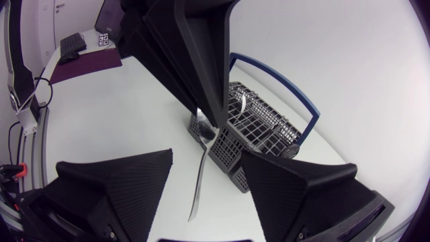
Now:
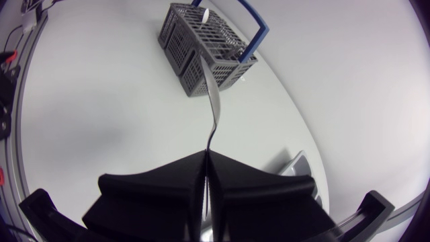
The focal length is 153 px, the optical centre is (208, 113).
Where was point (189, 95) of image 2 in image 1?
[244, 193]
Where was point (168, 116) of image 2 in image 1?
[232, 222]
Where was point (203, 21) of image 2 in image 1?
[242, 110]
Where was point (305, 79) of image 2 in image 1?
[332, 116]
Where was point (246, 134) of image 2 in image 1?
hidden
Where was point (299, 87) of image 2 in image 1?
[328, 125]
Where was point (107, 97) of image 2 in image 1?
[163, 222]
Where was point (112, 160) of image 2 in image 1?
out of view
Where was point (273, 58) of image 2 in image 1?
[297, 102]
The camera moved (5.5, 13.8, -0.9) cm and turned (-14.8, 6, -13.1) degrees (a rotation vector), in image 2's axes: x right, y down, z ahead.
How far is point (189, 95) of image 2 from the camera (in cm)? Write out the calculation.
Same point in image 1: (244, 193)
Lens distortion: too large to triangulate
Depth: about 33.3 cm
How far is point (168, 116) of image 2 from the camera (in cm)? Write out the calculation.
Same point in image 1: (232, 222)
Lens distortion: too large to triangulate
Depth: about 29.2 cm
